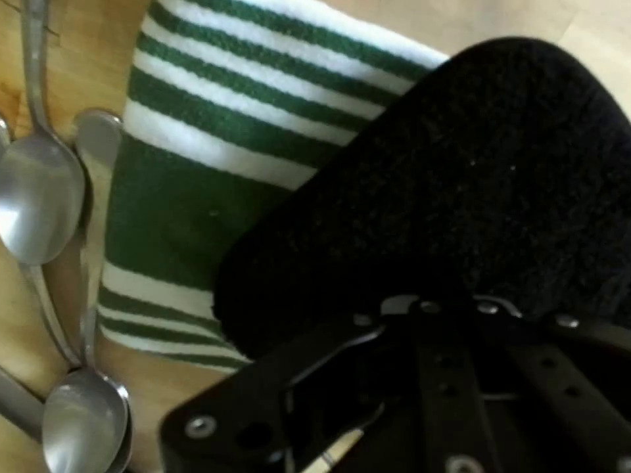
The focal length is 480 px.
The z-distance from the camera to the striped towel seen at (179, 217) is 19.9 centimetres.
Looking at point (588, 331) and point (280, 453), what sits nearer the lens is point (280, 453).
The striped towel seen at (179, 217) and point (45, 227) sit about 5.6 centimetres from each other.
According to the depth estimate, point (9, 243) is 20.6 centimetres from the camera.
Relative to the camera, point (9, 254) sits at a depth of 22.6 centimetres.
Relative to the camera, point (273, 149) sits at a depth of 18.4 centimetres.
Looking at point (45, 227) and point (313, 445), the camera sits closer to point (313, 445).
